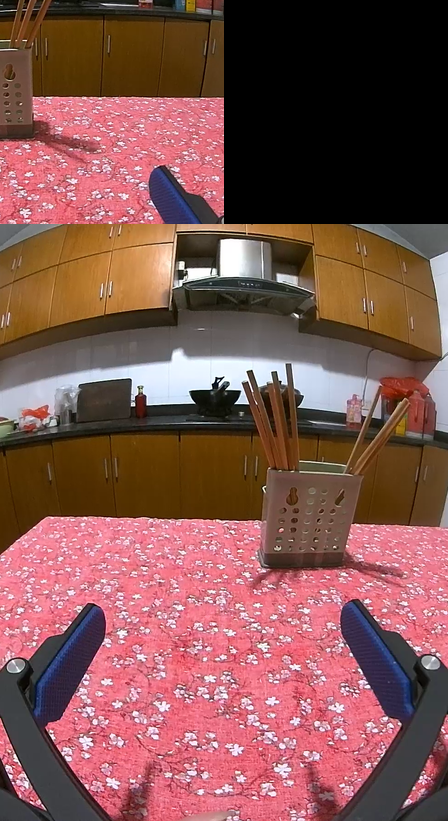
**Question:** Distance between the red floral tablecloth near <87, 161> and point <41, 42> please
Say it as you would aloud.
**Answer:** one hundred twenty-three centimetres

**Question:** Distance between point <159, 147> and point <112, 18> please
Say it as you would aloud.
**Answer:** one hundred twenty-five centimetres

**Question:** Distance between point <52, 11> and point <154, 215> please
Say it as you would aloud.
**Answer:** one hundred thirty-five centimetres

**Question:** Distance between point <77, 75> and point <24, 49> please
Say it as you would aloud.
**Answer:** one hundred twenty-six centimetres

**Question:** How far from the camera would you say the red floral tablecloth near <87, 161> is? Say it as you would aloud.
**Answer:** thirty-five centimetres

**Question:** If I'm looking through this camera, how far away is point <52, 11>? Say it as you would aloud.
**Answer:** one hundred thirty-six centimetres

